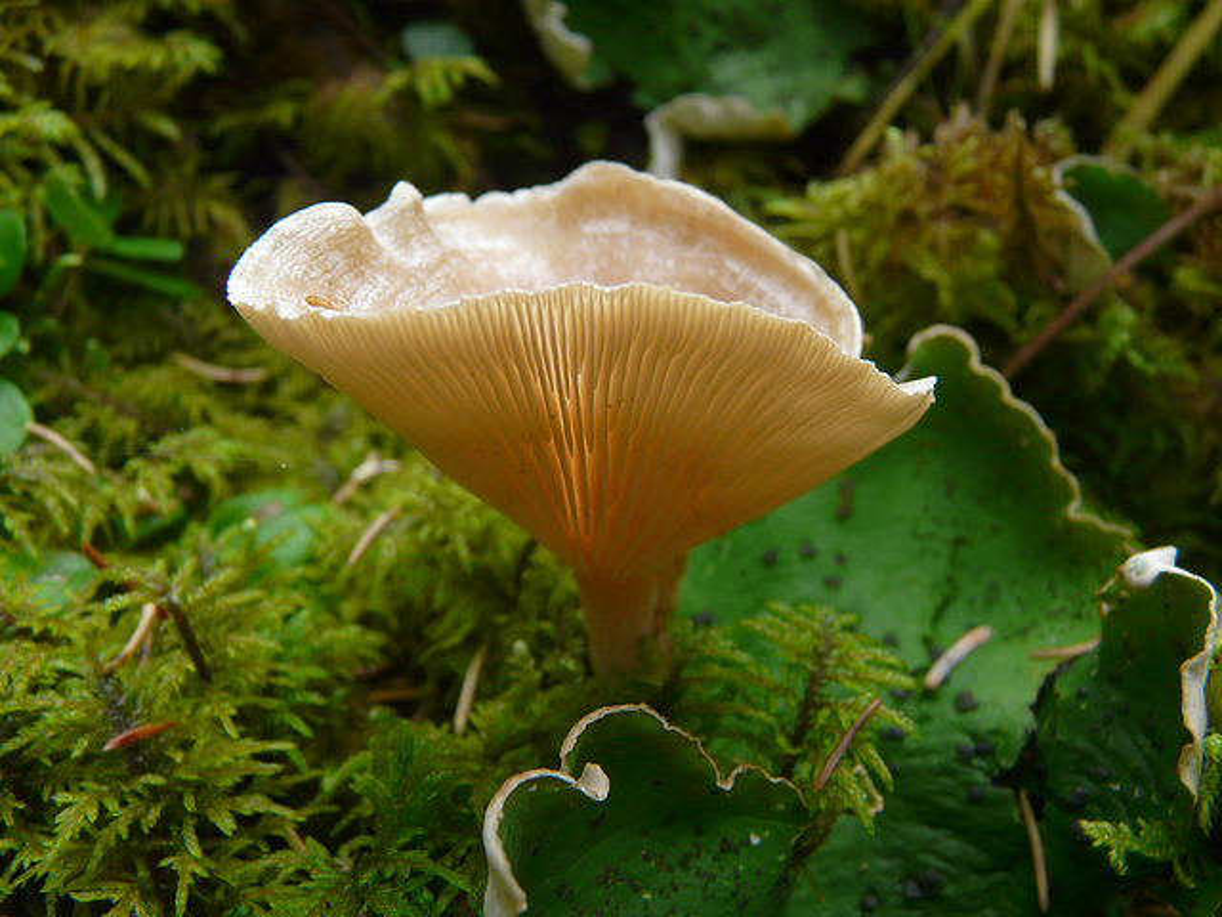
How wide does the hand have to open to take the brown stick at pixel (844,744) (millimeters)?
Something like 1 mm.

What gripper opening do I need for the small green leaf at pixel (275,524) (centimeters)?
About 1 cm across.

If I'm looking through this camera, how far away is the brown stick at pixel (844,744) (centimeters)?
I'd estimate 12 cm.

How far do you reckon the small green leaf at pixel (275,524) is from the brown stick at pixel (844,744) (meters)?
That's roughly 0.08 m.

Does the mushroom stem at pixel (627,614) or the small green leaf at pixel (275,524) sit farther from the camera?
It's the small green leaf.

